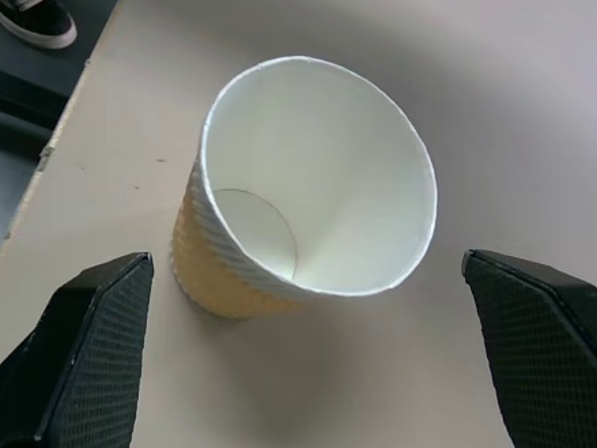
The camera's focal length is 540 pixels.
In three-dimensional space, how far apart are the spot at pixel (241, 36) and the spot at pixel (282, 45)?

about 2.2 centimeters

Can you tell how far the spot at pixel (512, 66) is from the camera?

about 33.6 centimeters

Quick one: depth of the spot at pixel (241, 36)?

about 25.9 centimeters

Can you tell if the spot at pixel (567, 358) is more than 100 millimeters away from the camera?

no

